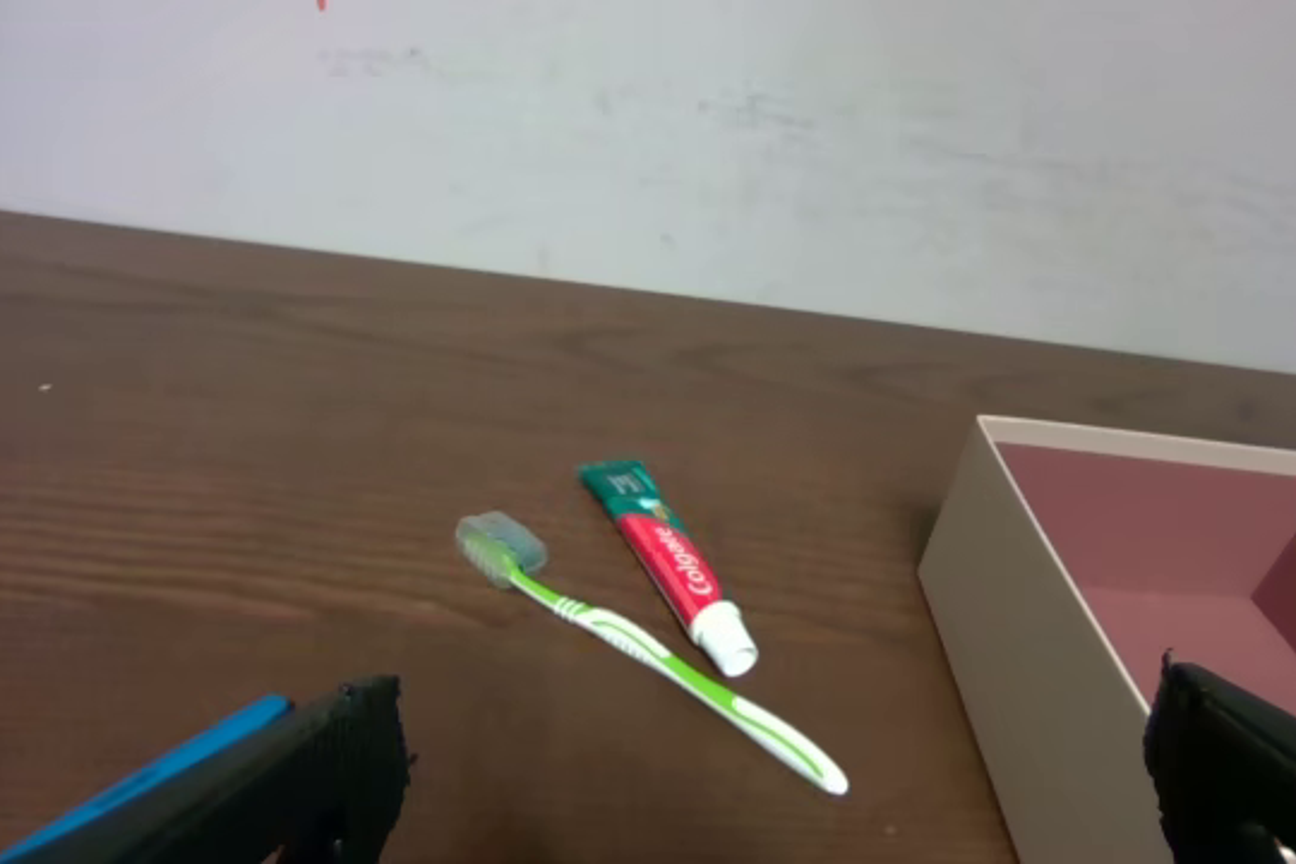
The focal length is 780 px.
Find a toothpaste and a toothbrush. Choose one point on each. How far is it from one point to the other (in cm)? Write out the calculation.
Toothpaste: pixel (620, 483), depth: about 37.6 cm
Toothbrush: pixel (502, 548), depth: about 32.4 cm
Gap across the image: about 4.6 cm
Depth gap = 37.6 - 32.4 = 5.2 cm
Distance = sqrt(gap across the image^2 + depth gap^2) = sqrt(4.6^2 + 5.2^2) = 6.9 cm
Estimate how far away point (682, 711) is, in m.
0.289
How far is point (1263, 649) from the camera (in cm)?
37.5
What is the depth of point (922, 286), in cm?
62.3
